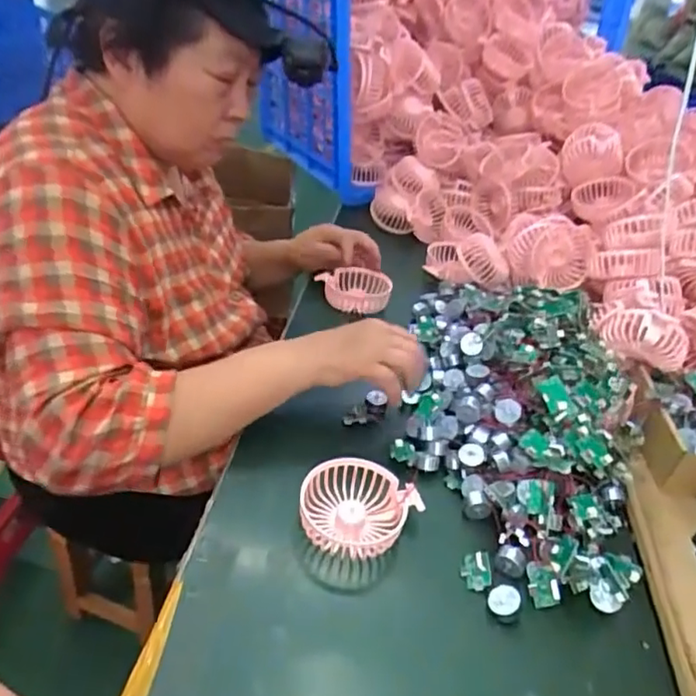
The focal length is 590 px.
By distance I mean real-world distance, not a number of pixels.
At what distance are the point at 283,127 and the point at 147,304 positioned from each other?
801 millimetres

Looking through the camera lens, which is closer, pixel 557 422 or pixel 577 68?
pixel 557 422

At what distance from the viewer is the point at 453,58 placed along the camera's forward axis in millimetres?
1020

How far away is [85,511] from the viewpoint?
0.76m

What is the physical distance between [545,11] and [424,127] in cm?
33.0

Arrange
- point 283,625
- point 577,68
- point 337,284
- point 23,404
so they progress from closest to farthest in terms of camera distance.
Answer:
1. point 283,625
2. point 23,404
3. point 337,284
4. point 577,68

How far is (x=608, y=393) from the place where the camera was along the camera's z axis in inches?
21.04

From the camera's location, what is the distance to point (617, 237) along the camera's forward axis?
2.628 feet

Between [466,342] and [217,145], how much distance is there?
341mm

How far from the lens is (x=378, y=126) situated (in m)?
1.05

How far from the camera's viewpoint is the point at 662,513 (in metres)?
0.55

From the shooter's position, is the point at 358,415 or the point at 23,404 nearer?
the point at 23,404

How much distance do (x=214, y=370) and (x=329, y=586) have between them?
216mm

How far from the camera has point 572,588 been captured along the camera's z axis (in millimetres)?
476

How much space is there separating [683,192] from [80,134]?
76.9 cm

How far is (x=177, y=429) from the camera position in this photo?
0.56 m

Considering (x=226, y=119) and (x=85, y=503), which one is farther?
(x=85, y=503)

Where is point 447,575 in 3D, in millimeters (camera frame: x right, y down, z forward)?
(81, 186, 486)

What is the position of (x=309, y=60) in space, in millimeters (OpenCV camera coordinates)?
(-39, -294, 607)

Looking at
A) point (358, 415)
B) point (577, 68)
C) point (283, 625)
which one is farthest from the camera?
point (577, 68)

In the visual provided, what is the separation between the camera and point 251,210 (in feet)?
4.02

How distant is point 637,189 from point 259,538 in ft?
2.35

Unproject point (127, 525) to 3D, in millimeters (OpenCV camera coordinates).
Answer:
(-287, 230, 771)
